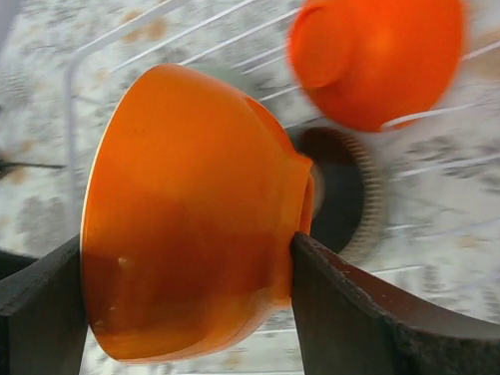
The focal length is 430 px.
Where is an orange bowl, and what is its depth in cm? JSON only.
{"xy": [201, 192], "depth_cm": 11.8}
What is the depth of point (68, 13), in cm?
56.6
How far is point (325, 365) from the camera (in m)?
0.104
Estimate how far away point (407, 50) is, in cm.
22.5
